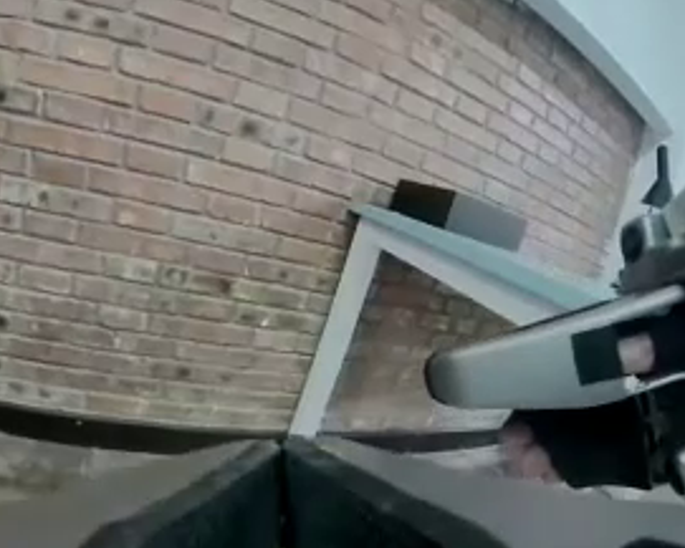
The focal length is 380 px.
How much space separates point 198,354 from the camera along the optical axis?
2.770ft

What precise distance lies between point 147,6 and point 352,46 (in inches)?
17.35

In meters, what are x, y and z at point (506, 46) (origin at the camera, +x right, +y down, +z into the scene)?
(0.481, -0.626, 0.954)

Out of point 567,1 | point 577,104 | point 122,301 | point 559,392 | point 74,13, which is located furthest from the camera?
point 577,104

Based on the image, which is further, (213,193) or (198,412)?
(198,412)

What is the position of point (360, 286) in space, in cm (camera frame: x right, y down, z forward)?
(4.3, 3.0, 91.1)

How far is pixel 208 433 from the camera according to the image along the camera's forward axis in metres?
0.912

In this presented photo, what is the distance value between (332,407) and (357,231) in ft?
1.725

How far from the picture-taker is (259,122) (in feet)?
2.417

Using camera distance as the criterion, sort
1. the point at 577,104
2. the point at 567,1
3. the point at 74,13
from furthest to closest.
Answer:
1. the point at 577,104
2. the point at 567,1
3. the point at 74,13

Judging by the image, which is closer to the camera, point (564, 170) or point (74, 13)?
point (74, 13)

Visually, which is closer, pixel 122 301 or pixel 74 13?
pixel 74 13

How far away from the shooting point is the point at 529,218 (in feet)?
3.905

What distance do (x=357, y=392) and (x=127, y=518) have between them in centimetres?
109.1

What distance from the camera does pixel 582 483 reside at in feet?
0.500

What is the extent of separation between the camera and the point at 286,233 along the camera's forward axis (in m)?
0.844

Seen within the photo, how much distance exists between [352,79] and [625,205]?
134.7 cm

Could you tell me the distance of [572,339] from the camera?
130 millimetres

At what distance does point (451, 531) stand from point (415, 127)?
3.123 feet

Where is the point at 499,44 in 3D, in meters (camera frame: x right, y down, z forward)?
(0.452, -0.623, 0.939)

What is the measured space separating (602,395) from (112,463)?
1007 mm

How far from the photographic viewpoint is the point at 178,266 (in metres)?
0.757

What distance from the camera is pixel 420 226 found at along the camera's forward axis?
718mm
